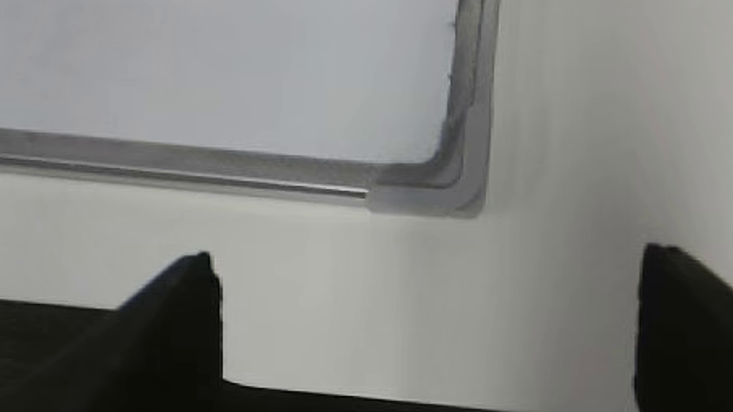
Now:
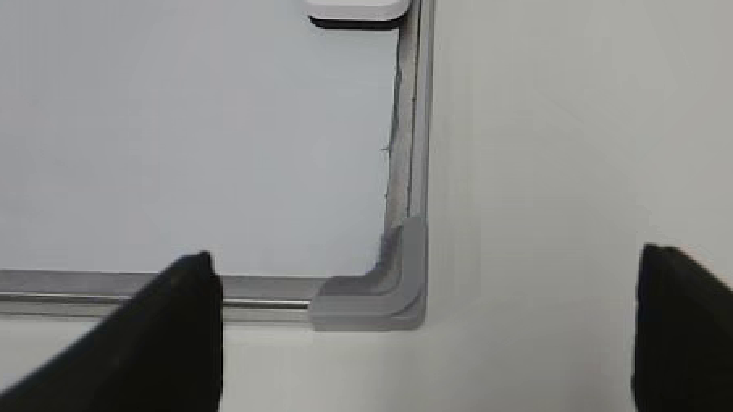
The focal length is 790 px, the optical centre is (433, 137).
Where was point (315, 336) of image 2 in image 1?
[371, 217]
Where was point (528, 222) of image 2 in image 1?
[599, 114]
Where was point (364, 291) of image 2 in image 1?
[422, 182]
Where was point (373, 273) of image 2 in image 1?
[433, 163]
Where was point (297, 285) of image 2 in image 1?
[355, 170]
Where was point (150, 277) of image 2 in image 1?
[208, 148]
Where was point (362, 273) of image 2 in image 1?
[421, 161]
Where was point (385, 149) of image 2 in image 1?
[450, 23]
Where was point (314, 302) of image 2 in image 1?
[371, 191]
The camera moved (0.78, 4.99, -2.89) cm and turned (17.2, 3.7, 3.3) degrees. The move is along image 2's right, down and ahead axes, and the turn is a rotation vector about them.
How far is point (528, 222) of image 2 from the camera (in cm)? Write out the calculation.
Same point in image 1: (599, 114)
Lens distortion: small
Corrected for the turn = (599, 114) rotated by (-17.2, -3.7, -3.3) degrees = (556, 347)
Disparity in y = 347 - 222 = 125 px
Pixels from centre = 347 - 137 = 210 px
Depth = (focal length × move down - pixels from centre × move ahead) / disparity = (790 × 4.99 - 210 × (-2.89)) / 125 = (3942.1 - (-606.9)) / 125 = 4549 / 125 = 36.4 cm
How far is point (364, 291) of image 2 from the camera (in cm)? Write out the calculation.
Same point in image 1: (422, 182)
Lens distortion: small
Corrected for the turn = (422, 182) rotated by (-17.2, -3.7, -3.3) degrees = (378, 434)
Disparity in y = 434 - 291 = 143 px
Pixels from centre = 434 - 137 = 297 px
Depth = (focal length × move down - pixels from centre × move ahead) / disparity = (790 × 4.99 - 297 × (-2.89)) / 143 = (3942.1 - (-858.33)) / 143 = 4800.43 / 143 = 33.6 cm
